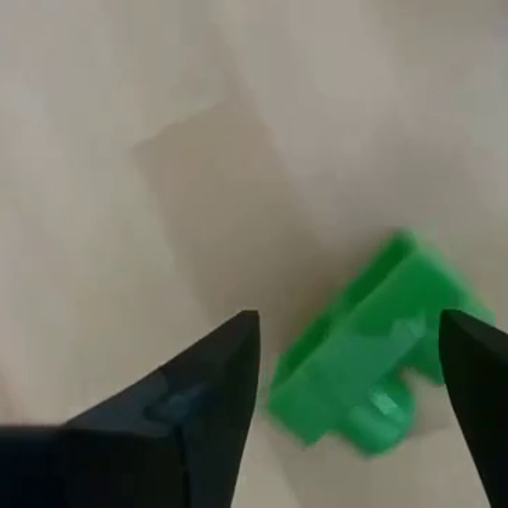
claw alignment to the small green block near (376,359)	6 millimeters to the right; 14 millimeters down
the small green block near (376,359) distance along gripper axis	9 millimeters
